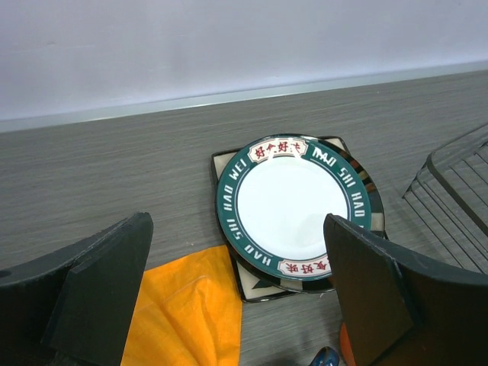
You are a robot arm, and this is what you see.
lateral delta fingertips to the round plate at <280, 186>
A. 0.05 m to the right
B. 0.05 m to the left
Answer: A
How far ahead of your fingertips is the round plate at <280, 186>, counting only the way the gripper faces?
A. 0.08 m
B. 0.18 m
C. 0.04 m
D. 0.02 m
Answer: B
